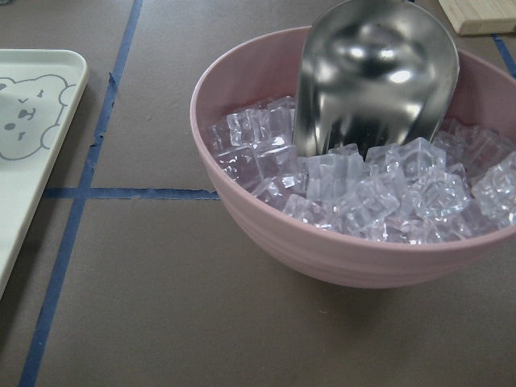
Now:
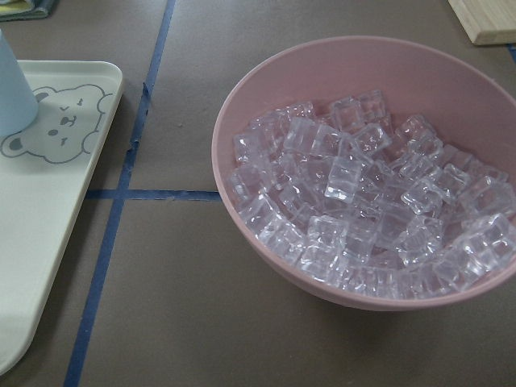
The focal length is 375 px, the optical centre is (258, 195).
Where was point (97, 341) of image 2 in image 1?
[52, 355]
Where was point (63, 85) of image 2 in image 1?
[22, 76]
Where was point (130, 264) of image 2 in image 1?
[90, 270]
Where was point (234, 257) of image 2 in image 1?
[204, 260]
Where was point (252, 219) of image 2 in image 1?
moved
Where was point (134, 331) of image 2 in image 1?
[92, 343]
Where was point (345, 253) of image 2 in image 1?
moved
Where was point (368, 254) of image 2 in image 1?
moved
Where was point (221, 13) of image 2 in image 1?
[195, 0]
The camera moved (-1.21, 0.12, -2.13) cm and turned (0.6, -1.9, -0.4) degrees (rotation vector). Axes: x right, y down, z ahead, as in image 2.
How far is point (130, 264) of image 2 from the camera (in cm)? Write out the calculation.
In image 1: (90, 270)
Lens distortion: small
Without the rotation = (90, 270) rotated by (-0.6, 1.9, 0.4) degrees = (104, 272)
Parallax in x = 104 - 130 = -26 px
Pixels from centre = 104 - 258 = -154 px
Depth = (focal length * move right - pixels from centre * move ahead) / parallax = (375 * (-1.21) - (-154) * (-2.13)) / (-26) = (-453.75 - 328.02) / (-26) = -781.77 / (-26) = 30.1 cm
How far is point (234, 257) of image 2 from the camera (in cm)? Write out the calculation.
In image 1: (204, 260)
Lens distortion: small
Without the rotation = (204, 260) rotated by (-0.6, 1.9, 0.4) degrees = (216, 263)
Parallax in x = 216 - 234 = -18 px
Pixels from centre = 216 - 258 = -42 px
Depth = (focal length * move right - pixels from centre * move ahead) / parallax = (375 * (-1.21) - (-42) * (-2.13)) / (-18) = (-453.75 - 89.46) / (-18) = -543.21 / (-18) = 30.2 cm
